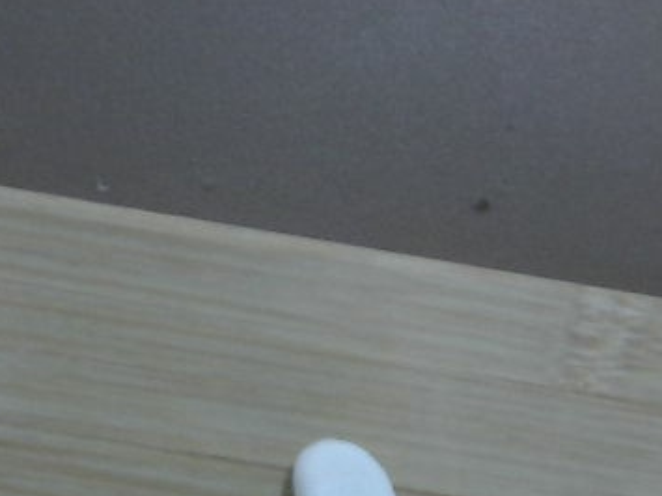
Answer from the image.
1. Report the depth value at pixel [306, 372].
roughly 6.0 inches
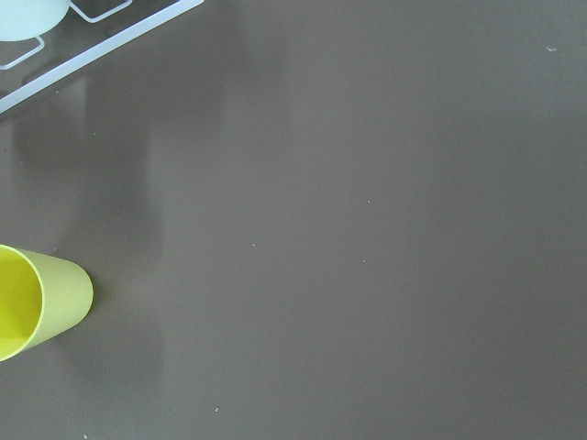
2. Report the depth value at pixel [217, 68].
roughly 14.5 inches
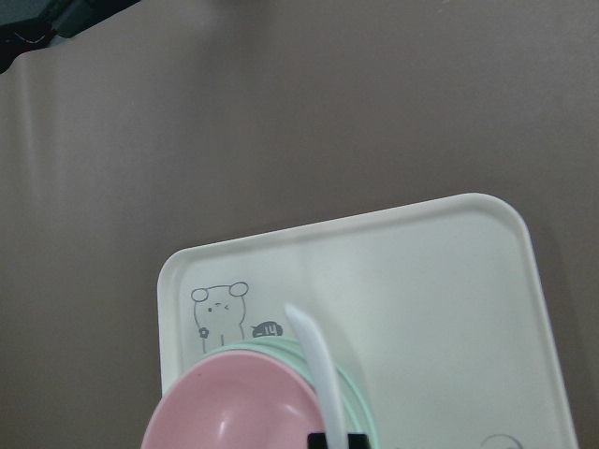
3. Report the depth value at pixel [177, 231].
roughly 16.3 inches
